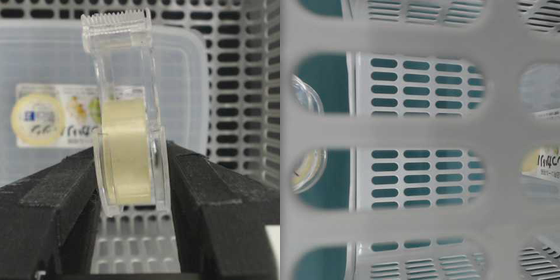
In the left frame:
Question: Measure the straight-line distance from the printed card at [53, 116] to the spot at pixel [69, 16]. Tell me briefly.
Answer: They're about 122 millimeters apart.

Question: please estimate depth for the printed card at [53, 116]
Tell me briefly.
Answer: The depth is 338 millimeters.

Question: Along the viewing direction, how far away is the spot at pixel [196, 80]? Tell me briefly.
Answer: I'd estimate 348 millimeters.

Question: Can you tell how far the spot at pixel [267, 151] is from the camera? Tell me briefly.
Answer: It's 418 millimeters away.

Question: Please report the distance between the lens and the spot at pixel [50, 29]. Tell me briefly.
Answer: Close to 336 millimeters.

